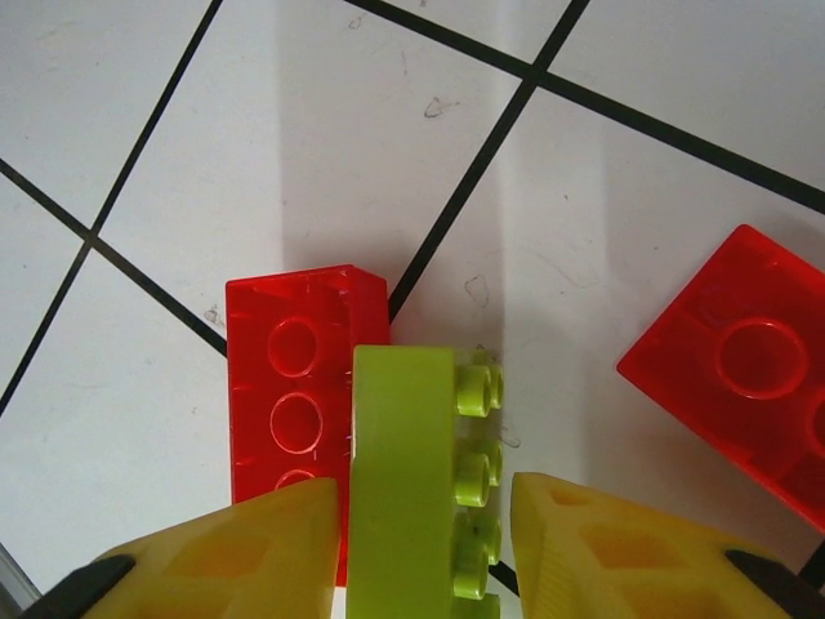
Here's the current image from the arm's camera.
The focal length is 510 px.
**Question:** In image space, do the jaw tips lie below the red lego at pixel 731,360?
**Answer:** Yes.

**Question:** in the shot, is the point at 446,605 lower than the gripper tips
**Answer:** Yes.

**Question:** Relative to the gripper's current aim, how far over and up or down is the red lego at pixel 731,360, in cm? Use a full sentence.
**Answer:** Getting the TCP in line with the red lego at pixel 731,360 takes 5.1 cm right and 2.8 cm up.

